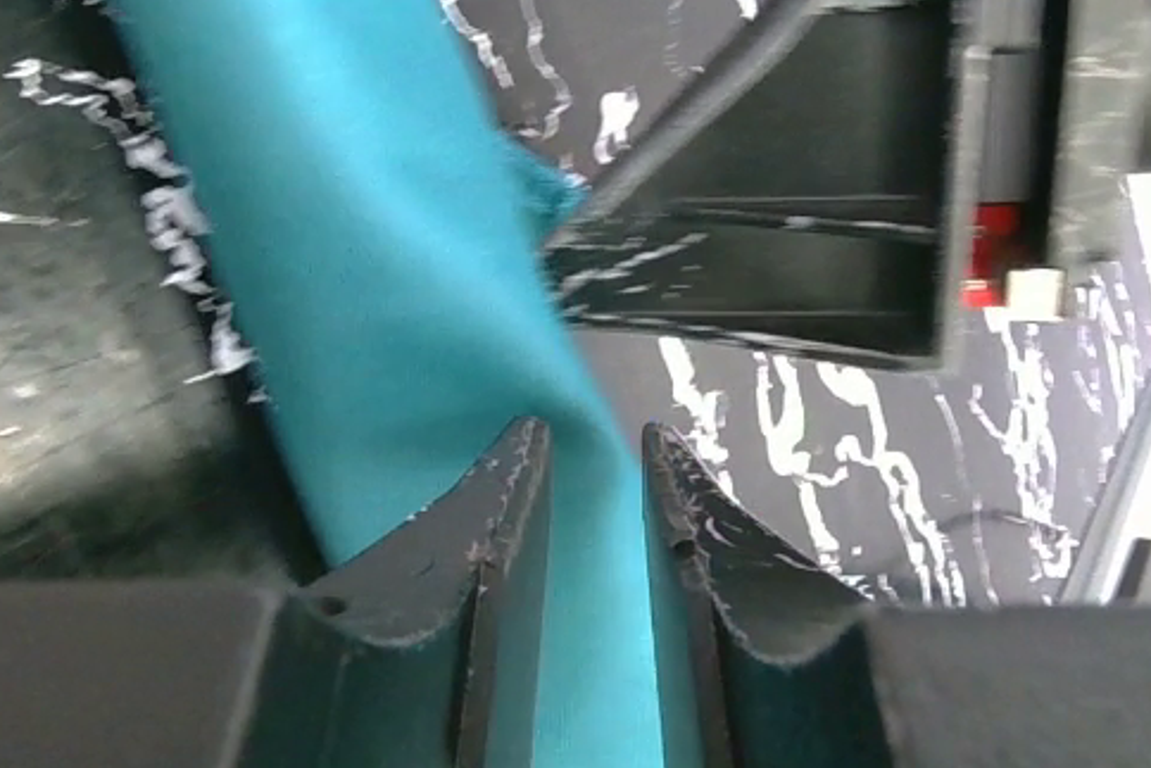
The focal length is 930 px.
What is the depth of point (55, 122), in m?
0.141
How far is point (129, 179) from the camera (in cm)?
14.8
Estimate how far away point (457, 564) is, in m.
0.088
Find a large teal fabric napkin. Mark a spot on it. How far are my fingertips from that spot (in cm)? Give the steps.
Where the fingertips would meet: at (602, 450), depth ≈ 14.9 cm
Large teal fabric napkin: at (381, 219), depth ≈ 14.7 cm
Ahead = object depth − fingertip depth = 14.7 − 14.9 = -0.2 cm
Right of the fingertips ≈ -3.5 cm
Down from the fingertips ≈ -3.7 cm
Total distance = √(ahead² + right² + down²) = √((-0.2)² + (-3.5)² + (-3.7)²) = 5.1 cm
